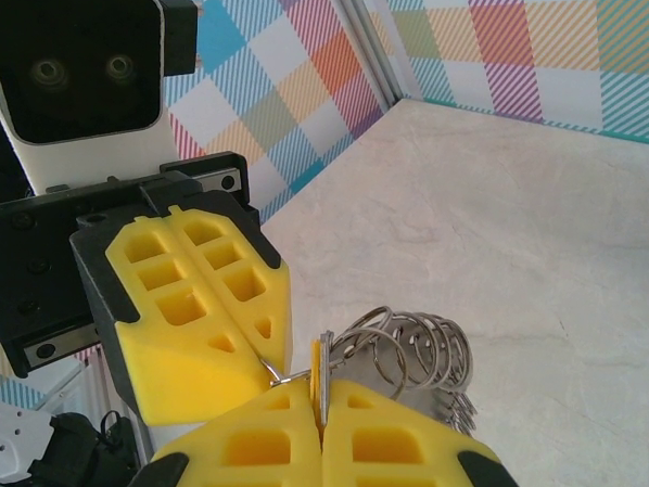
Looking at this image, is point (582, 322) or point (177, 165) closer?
point (177, 165)

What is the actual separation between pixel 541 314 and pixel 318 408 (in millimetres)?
427

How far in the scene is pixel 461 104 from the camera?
75.8 centimetres

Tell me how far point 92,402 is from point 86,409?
0.047 ft

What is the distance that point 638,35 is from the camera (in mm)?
457

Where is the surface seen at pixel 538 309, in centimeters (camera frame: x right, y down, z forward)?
(22.2, 6.9, 44.4)

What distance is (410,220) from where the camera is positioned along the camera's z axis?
2.026 ft

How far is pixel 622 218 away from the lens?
0.466 m

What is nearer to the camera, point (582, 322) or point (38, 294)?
point (38, 294)

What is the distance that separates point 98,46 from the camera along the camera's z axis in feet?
0.378

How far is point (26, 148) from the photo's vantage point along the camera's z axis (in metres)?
0.127

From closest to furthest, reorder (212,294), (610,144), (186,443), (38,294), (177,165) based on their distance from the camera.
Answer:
(186,443) < (212,294) < (38,294) < (177,165) < (610,144)

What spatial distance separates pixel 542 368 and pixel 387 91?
647 millimetres

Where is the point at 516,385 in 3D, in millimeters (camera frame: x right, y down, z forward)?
(182, 135, 406)

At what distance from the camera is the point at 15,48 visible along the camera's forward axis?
10.6cm

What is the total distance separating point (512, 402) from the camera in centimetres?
39.8

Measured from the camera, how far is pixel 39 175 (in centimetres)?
13.4

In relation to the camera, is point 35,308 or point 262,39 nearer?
point 35,308

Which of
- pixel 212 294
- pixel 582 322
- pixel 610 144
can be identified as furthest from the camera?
pixel 610 144

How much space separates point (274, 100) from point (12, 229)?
70.9 cm

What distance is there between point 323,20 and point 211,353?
80.0cm

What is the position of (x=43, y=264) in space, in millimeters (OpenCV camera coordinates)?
(-89, 7, 133)

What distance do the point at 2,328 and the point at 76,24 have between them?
0.096m
